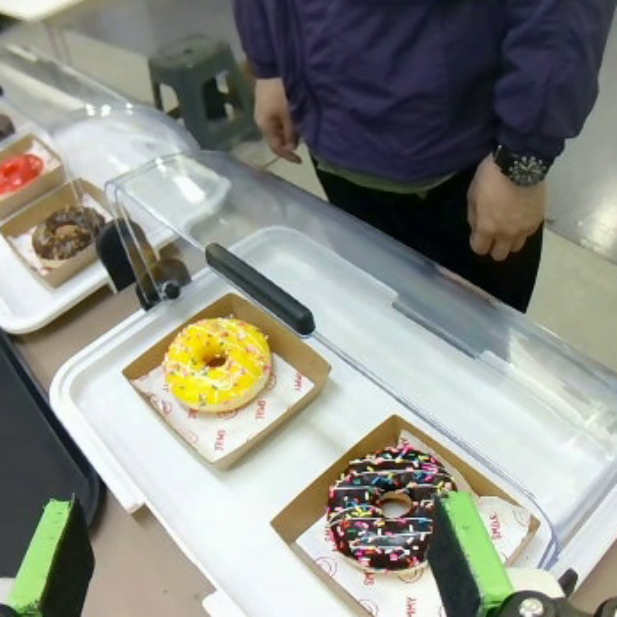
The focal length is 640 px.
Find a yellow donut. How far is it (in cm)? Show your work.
Pixel: (218, 360)
Opposite edges: (165, 369), (270, 362)
Apparent size = √((270 - 165)² + (369 - 362)²) = 105 px
Actual size ≈ 9.1 cm
Depth = focal length · actual size / apparent size = 640 · 9.1 / 105 = 55.5 cm
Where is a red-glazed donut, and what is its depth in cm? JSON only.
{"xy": [13, 171], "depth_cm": 86.3}
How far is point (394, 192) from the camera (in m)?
0.78
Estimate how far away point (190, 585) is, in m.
0.45
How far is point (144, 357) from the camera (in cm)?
57.6
